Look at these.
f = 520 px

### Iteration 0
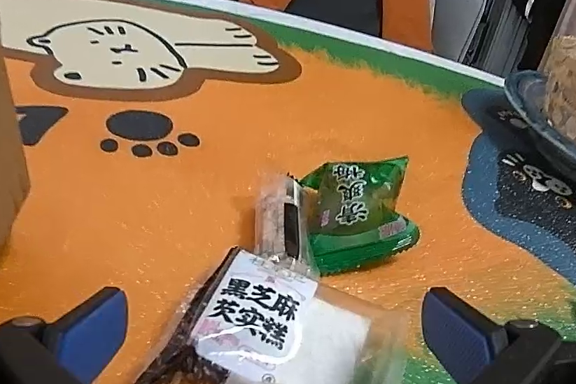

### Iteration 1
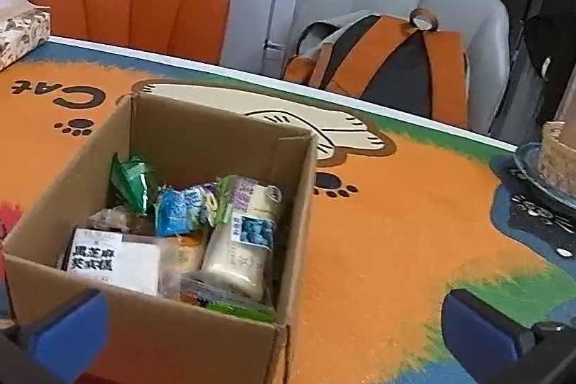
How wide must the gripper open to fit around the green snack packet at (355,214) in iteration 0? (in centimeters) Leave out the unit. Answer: 3.8
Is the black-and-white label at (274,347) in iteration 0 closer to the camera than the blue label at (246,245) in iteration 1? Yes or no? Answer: yes
